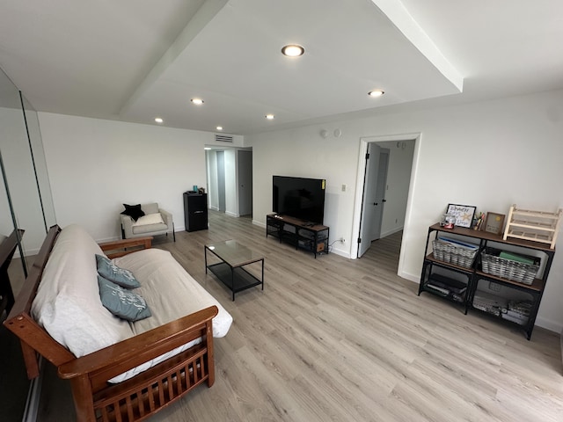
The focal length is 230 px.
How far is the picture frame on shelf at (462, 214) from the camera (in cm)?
259.2
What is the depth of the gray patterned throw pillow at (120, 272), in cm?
191.7
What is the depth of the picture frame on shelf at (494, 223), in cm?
239.5
